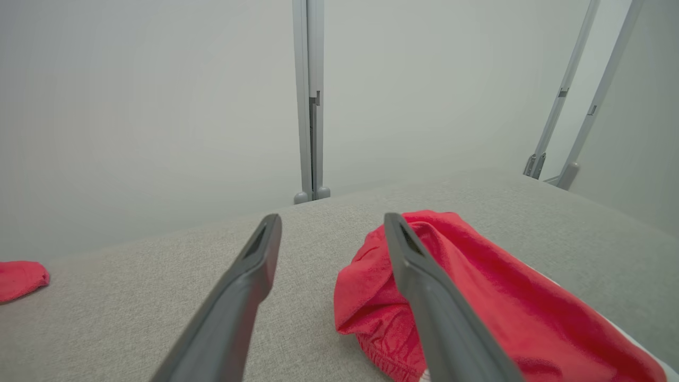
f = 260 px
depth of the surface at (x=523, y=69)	0.847m
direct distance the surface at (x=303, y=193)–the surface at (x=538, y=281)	0.581m
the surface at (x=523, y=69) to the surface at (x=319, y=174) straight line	0.762m
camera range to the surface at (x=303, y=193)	0.705m
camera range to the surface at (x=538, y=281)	0.174m
